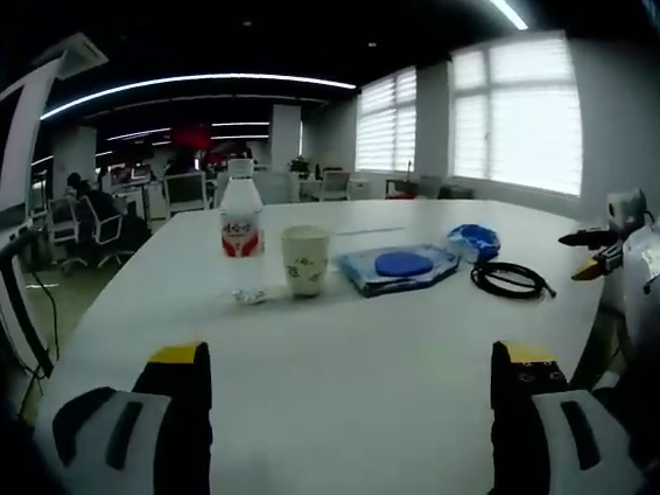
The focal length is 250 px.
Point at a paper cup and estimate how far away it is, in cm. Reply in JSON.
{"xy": [304, 259], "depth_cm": 29.5}
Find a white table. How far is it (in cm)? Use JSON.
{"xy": [372, 378], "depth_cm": 18.5}
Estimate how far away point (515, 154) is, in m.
2.198
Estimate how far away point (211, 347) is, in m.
0.197
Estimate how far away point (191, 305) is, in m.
0.261
